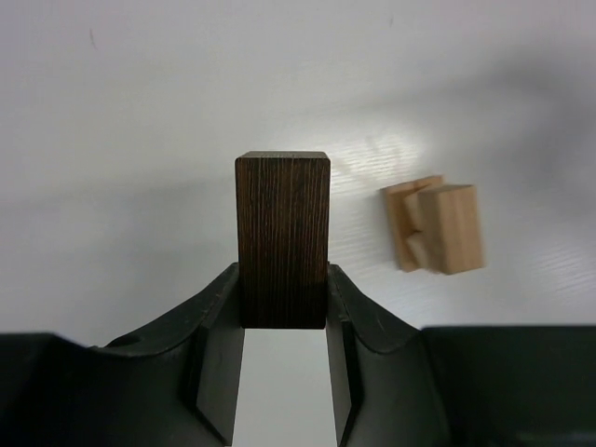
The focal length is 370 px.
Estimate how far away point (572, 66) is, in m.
0.328
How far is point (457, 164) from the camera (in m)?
0.322
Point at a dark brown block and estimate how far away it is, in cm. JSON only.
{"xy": [282, 186], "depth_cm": 11.4}
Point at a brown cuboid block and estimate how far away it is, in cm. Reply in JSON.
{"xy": [448, 205], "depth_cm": 24.8}
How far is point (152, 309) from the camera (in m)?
0.297
